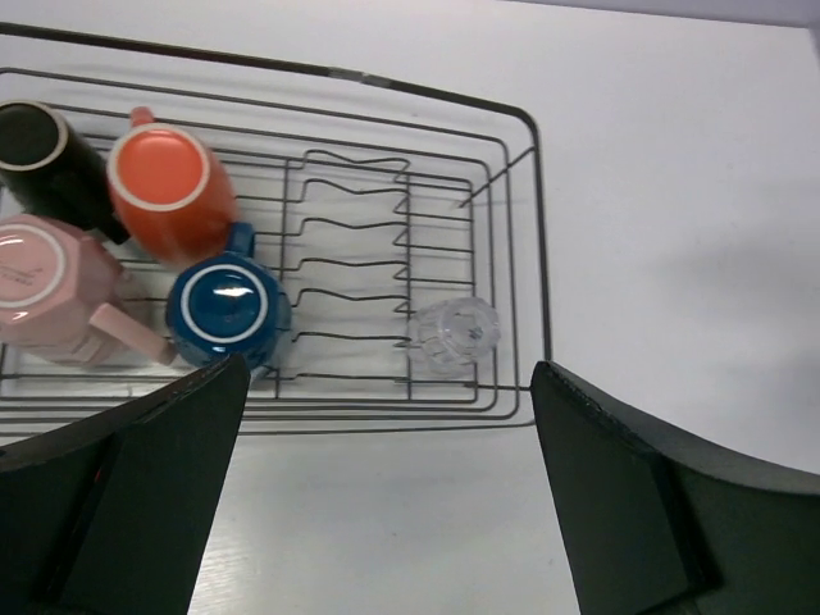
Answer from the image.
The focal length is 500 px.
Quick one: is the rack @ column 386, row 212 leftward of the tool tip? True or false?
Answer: true
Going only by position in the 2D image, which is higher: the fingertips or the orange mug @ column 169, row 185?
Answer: the orange mug @ column 169, row 185
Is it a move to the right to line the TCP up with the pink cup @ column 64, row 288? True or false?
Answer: false
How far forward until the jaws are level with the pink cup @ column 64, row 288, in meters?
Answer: about 0.098 m
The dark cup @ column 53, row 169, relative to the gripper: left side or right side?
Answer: left
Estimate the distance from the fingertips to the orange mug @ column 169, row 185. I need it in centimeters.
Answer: about 22.9 cm
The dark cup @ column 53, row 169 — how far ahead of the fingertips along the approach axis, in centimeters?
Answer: about 18.5 cm
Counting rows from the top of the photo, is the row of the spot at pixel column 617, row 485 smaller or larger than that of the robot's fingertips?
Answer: larger
